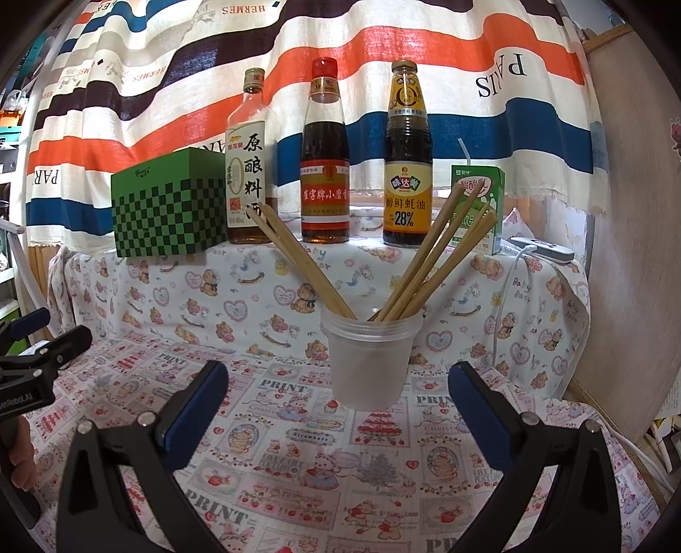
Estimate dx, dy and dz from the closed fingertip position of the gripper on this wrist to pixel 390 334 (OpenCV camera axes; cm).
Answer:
(4.1, 0.2, 7.6)

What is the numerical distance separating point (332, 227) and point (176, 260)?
217mm

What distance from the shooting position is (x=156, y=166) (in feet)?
0.799

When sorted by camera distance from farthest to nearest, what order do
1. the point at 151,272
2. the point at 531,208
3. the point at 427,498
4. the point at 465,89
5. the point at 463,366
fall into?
1. the point at 531,208
2. the point at 151,272
3. the point at 465,89
4. the point at 427,498
5. the point at 463,366

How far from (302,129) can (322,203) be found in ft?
0.370

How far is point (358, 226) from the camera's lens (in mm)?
381

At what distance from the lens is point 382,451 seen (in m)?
0.188

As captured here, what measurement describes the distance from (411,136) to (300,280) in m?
0.211

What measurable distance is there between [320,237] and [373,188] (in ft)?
0.308

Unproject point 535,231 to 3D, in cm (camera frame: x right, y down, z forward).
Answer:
(34.0, -9.6, 34.9)

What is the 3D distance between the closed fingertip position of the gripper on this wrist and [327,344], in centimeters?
19.8

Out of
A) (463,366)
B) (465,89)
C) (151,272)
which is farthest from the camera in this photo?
(151,272)

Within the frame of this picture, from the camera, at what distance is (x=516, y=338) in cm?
28.6

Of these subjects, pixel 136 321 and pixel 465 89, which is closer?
pixel 465 89

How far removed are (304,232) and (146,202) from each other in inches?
8.77

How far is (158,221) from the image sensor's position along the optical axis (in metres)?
0.269

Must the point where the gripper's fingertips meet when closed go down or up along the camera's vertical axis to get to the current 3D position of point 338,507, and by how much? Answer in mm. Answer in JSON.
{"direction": "down", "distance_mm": 119}

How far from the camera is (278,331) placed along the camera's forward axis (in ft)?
1.068

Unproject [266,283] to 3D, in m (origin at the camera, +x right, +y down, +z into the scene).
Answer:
(-0.087, -0.004, 0.306)

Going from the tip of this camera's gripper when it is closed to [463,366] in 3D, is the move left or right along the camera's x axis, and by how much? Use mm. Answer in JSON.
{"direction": "right", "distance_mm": 50}

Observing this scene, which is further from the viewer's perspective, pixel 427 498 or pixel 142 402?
pixel 142 402

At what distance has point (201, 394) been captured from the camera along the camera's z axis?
0.255ft

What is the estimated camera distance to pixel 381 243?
31.3 cm

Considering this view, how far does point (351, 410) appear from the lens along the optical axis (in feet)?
0.790

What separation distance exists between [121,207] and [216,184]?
0.155m

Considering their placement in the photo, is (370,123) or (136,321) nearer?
(370,123)

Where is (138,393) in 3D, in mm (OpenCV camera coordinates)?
(-238, 126, 223)
